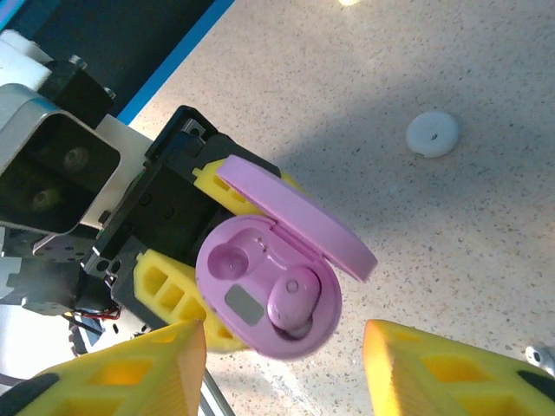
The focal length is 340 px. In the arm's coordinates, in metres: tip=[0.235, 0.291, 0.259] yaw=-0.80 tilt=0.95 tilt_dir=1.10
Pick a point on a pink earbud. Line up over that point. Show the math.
Pink earbud: pixel (293, 299)
Going straight down, the gripper lands at: (311, 341)
Error right in the image ≈ -0.003 m
Error up in the image ≈ 0.013 m
Image right, in the arm's axes = (cos(yaw), sin(yaw)) = (cos(-0.80), sin(-0.80)) = (0.697, -0.717)
Image up, in the arm's axes = (-sin(yaw), cos(yaw)) = (0.717, 0.697)
Move = error right × image right + error up × image up = -0.003 × (0.697, -0.717) + 0.013 × (0.717, 0.697) = (0.007, 0.011) m
Target = tip + move = (0.235, 0.291) + (0.007, 0.011) = (0.242, 0.302) m
Distance to move = √(0.007² + 0.011²) = 0.013 m
Lined up to begin with (within 0.02 m)? 0.013 < 0.02, so yes
